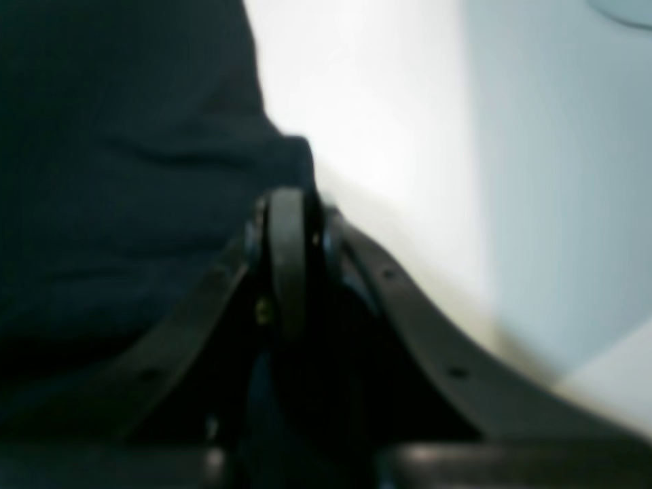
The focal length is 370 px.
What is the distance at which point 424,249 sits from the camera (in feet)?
0.51

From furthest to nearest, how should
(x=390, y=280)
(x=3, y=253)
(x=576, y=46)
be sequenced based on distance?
(x=576, y=46)
(x=3, y=253)
(x=390, y=280)

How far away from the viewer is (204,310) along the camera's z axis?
0.07 metres

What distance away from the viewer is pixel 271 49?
0.561ft

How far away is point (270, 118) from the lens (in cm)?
15.5

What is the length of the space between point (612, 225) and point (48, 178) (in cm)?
23.1

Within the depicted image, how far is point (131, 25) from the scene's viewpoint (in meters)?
0.15

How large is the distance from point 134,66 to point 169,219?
0.07 m

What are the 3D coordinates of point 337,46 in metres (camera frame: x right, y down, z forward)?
(0.005, -0.093, 0.175)

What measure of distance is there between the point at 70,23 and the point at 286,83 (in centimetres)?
9.4

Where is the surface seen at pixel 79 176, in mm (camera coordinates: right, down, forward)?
(-94, -26, 137)

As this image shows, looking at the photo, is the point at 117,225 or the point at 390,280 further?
the point at 117,225

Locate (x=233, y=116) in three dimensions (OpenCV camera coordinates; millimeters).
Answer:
(-38, -52, 149)

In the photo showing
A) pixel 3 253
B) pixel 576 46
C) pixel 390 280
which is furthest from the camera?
pixel 576 46

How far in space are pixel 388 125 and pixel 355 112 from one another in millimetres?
16

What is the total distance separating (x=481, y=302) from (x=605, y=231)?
2.60 inches

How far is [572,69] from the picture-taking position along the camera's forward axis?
0.602 feet

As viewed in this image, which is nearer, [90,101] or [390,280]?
[390,280]

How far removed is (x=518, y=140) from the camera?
172 mm

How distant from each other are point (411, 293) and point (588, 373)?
0.12m

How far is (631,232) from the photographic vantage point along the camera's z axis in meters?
0.17

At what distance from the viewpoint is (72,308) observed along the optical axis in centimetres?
12.2

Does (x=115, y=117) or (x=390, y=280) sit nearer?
(x=390, y=280)
